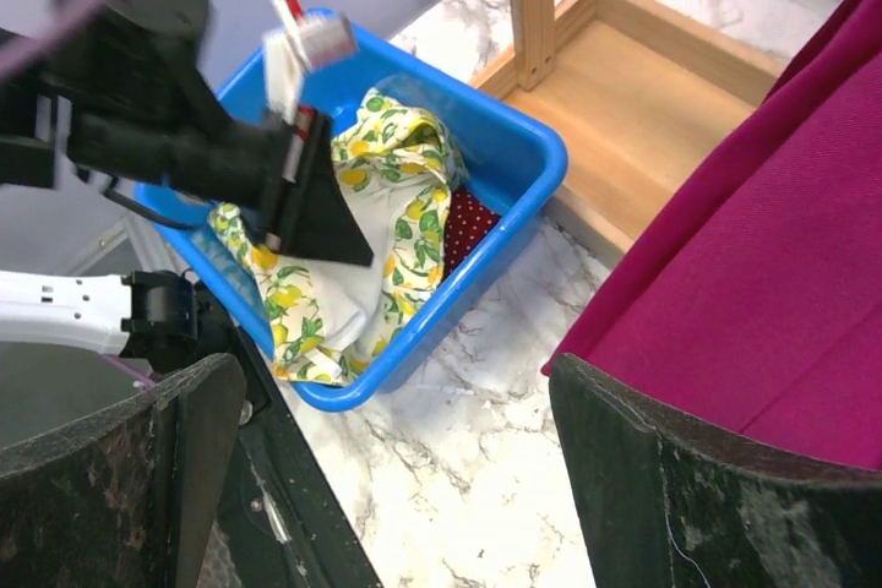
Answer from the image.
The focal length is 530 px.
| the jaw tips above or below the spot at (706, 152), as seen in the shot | Below. |
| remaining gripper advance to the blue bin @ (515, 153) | 34 cm. |
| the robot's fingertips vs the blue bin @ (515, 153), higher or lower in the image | Lower. |
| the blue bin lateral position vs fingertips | Right: 10 cm. |
